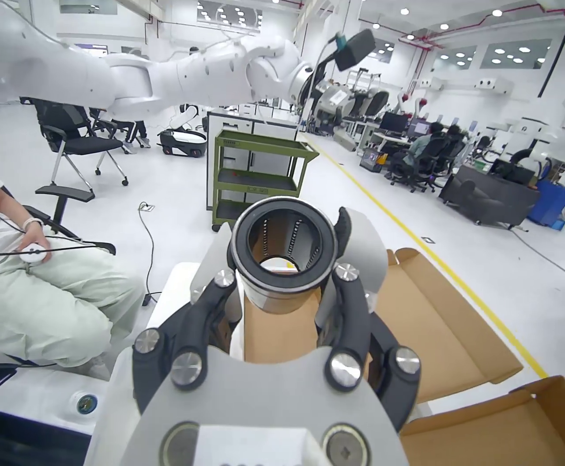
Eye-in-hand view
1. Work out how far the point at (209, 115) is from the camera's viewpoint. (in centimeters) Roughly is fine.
154 centimeters
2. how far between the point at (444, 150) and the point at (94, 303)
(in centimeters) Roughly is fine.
436 centimeters
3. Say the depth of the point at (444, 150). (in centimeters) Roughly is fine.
317 centimeters
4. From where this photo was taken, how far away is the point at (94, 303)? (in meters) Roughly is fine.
0.68 meters
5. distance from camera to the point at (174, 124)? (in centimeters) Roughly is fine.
319 centimeters
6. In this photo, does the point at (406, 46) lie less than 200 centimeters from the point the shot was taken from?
no
